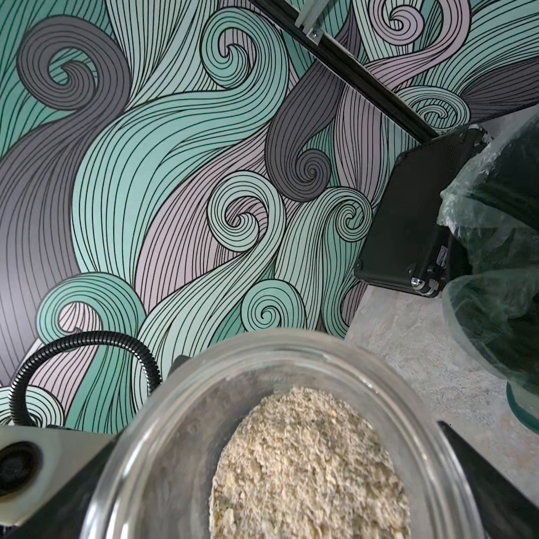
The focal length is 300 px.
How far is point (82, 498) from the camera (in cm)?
6.3
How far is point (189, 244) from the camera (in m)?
0.64
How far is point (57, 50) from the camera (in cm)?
52.6
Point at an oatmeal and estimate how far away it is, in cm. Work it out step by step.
Position in the image: (308, 466)
Edge pixels: (218, 463), (391, 463)
Span in pixels = 391 - 218 = 173 px
Real span ~ 4.5 cm
Depth = focal length * real span / span in pixels = 300 * 4.5 / 173 = 7.8 cm
